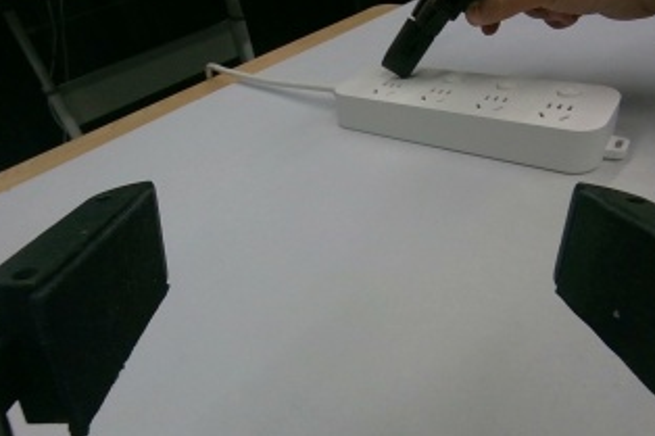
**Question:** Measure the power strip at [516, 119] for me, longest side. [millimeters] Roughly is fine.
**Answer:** About 195 mm

